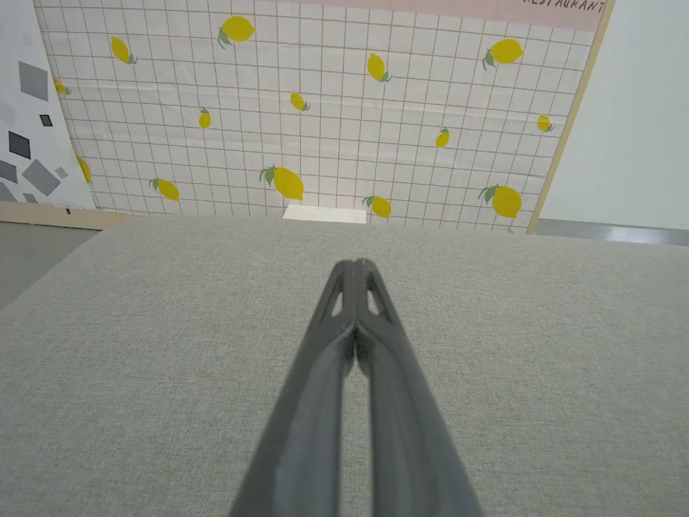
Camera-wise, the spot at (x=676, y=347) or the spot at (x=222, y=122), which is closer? the spot at (x=676, y=347)
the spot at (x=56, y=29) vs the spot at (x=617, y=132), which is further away the spot at (x=617, y=132)
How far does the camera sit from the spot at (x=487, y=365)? 26.4cm
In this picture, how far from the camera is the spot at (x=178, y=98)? 83.5cm
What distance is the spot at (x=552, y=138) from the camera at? 84.8cm
